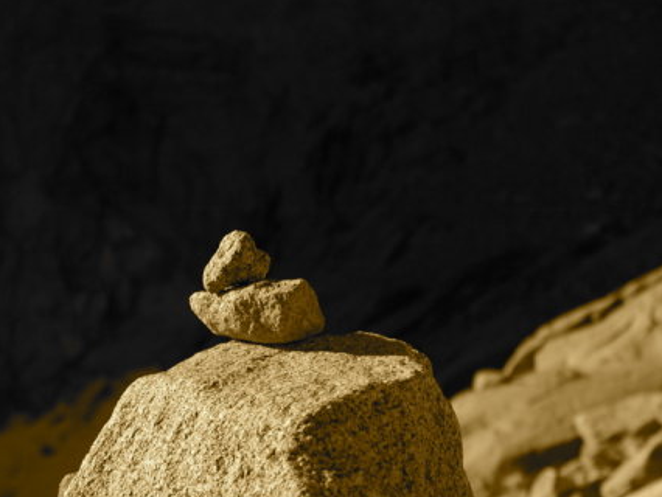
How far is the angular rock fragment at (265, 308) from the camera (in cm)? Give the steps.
Opposite edges: (198, 319), (319, 300)
True size ≈ 28.2 cm
Apparent size = √((319 − 198)² + (319 − 300)²) = 122 px
Focal length ≈ 1230 px
Depth = focal length × true size / apparent size = 1230 × 28.2 / 122 = 284.3 cm
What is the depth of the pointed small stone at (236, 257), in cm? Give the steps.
Opposite edges: (203, 268), (270, 268)
True size ≈ 15.8 cm
Apparent size = 270 − 203 = 67 px
Depth = focal length × true size / apparent size = 1230 × 15.8 / 67 = 290.1 cm
